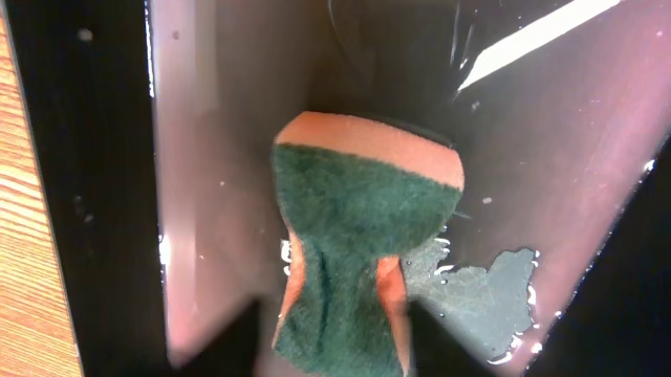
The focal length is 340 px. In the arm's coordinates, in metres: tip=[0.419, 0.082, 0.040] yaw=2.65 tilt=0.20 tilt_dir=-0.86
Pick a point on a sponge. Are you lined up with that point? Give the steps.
Sponge: at (369, 179)
Where the gripper would land: (341, 283)
Offset right in the image ≈ 0.006 m
Offset up in the image ≈ 0.035 m
Image right, in the arm's axes = (cos(yaw), sin(yaw)) = (cos(2.65), sin(2.65)) = (-0.882, 0.472)
Image up, in the arm's axes = (-sin(yaw), cos(yaw)) = (-0.472, -0.882)
Move = offset right × image right + offset up × image up = 0.006 × (-0.882, 0.472) + 0.035 × (-0.472, -0.882) = (-0.022, -0.028) m
Target = tip + move = (0.419, 0.082) + (-0.022, -0.028) = (0.397, 0.054) m
Length of the move = √((-0.022)² + (-0.028)²) = 0.036 m
Lined up (within 0.02 m)? 0.036 ≥ 0.02, so no
